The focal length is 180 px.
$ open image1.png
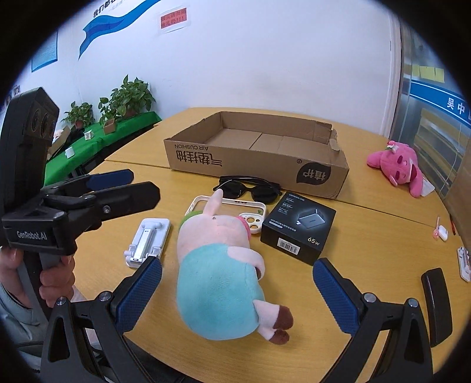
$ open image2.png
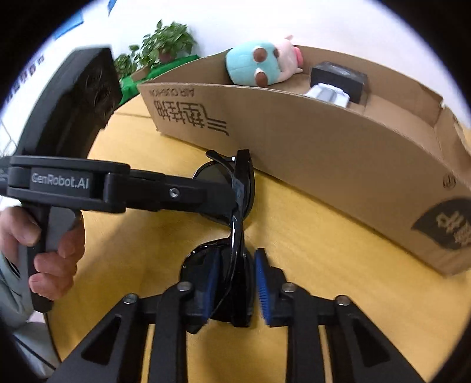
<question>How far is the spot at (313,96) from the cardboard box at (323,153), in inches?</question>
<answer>6.7</answer>
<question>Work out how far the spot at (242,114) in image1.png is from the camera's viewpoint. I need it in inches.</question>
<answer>25.0</answer>
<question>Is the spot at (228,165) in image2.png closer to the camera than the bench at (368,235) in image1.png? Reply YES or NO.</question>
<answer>YES</answer>
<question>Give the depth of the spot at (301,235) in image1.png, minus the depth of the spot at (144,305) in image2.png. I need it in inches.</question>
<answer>7.4</answer>
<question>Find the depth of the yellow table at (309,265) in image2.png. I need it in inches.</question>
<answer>4.6</answer>
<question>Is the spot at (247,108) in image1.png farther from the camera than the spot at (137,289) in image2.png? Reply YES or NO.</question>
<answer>YES</answer>
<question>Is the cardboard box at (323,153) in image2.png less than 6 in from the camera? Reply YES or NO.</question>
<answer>YES</answer>
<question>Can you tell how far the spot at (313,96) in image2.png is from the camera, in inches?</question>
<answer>8.2</answer>
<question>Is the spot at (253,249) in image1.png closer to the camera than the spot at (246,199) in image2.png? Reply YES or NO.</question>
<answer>NO</answer>
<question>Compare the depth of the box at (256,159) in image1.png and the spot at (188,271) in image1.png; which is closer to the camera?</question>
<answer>spot at (188,271) in image1.png</answer>
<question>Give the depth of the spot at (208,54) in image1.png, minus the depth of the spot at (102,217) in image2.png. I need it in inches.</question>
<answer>26.6</answer>
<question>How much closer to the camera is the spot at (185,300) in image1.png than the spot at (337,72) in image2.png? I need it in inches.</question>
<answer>2.6</answer>
